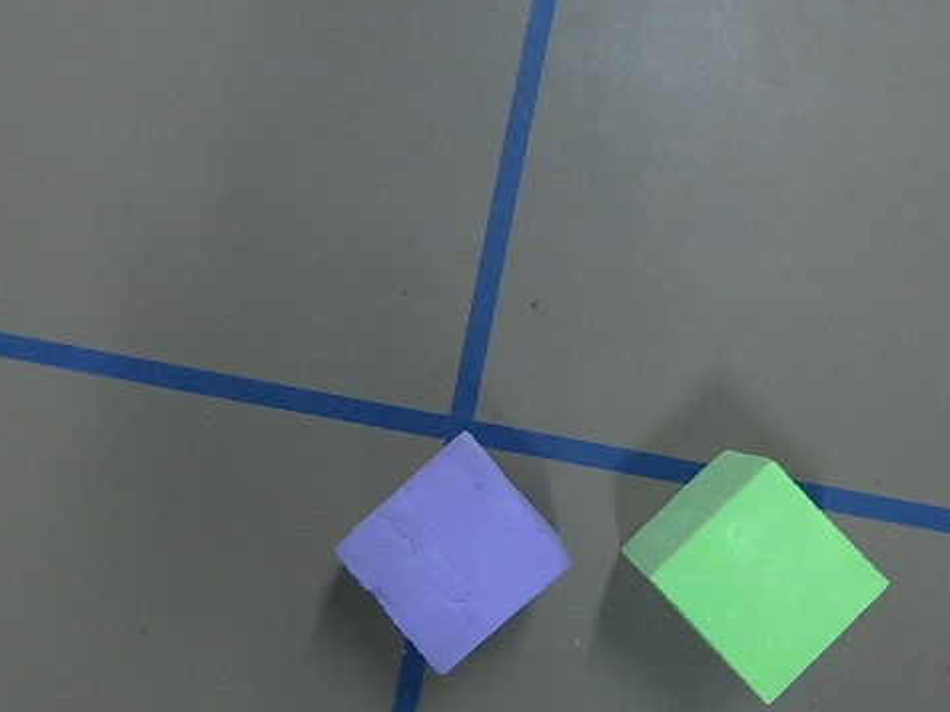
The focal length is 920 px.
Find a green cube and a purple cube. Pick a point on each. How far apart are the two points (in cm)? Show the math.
Green cube: at (751, 561), depth ≈ 31.9 cm
Purple cube: at (454, 555), depth ≈ 32.0 cm
Gap across the image ≈ 10.3 cm
Depth gap = 32.0 − 31.9 = 0.1 cm
Distance = √(gap across the image² + depth gap²) = √(10.3² + 0.1²) = 10.3 cm
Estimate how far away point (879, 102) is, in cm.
38.9
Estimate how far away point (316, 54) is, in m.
0.39
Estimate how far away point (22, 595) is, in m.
0.38
